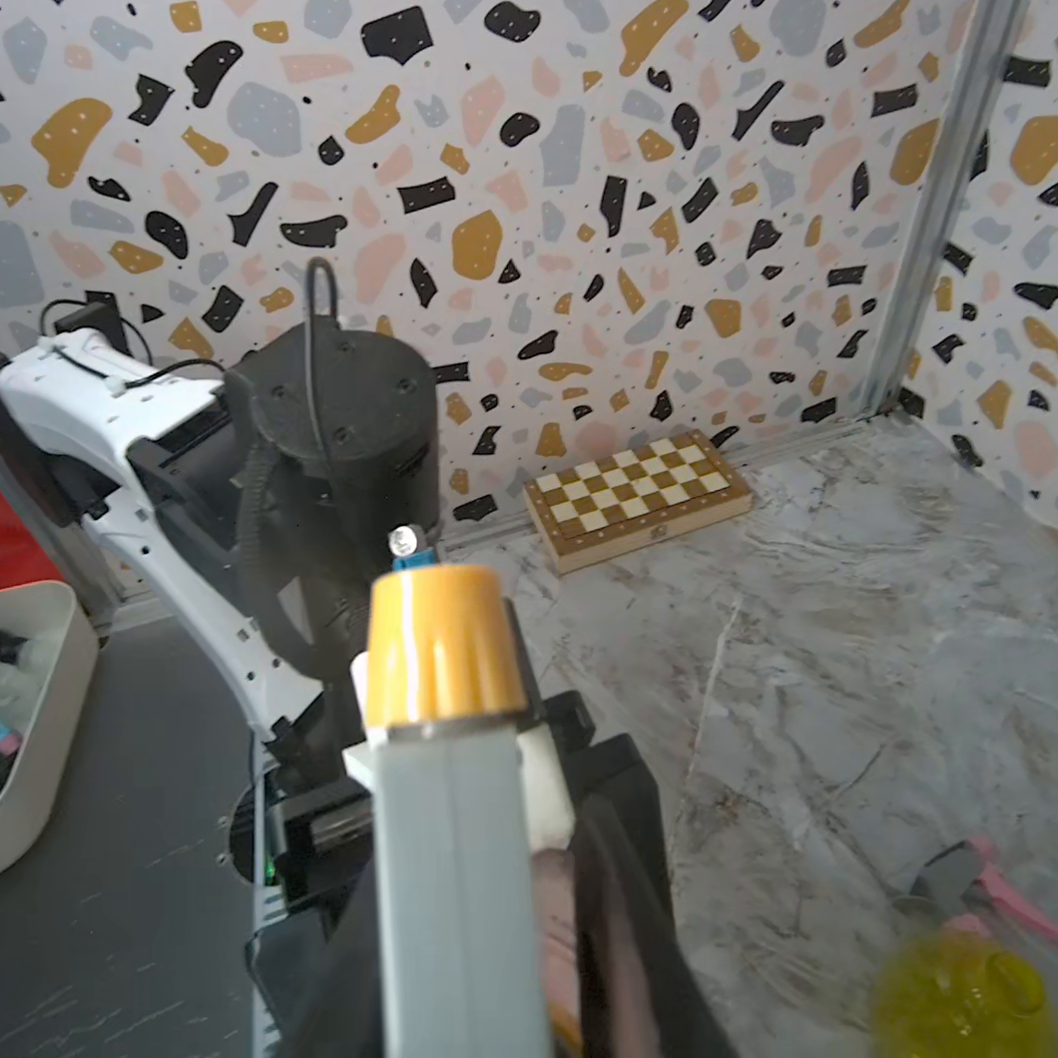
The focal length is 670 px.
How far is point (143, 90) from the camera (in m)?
0.528
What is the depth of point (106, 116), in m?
0.531
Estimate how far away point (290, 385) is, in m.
0.218
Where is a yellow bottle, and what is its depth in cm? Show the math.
Pixel: (958, 997)
Opposite edges: (875, 993), (1044, 993)
Size in pixels = 1044 - 875 = 169 px
Real size ≈ 9.8 cm
Distance from the camera = focal length * real size / size in pixels = 670 * 9.8 / 169 = 38.9 cm
